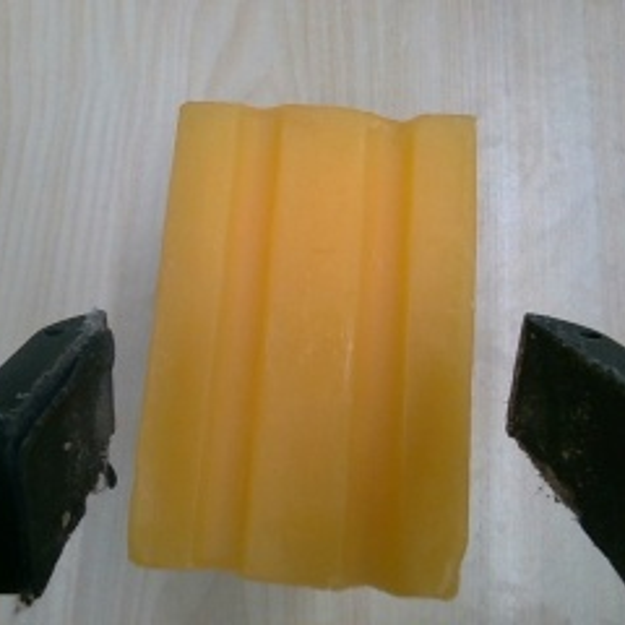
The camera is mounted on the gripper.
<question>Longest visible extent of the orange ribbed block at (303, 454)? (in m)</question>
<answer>Taking its longest dimension, the orange ribbed block at (303, 454) measures about 0.105 m.</answer>
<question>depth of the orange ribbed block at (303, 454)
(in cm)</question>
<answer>The depth of the orange ribbed block at (303, 454) is 11.8 cm.</answer>
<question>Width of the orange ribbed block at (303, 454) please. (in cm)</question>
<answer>Width-wise, the orange ribbed block at (303, 454) comes in at 6.8 cm.</answer>
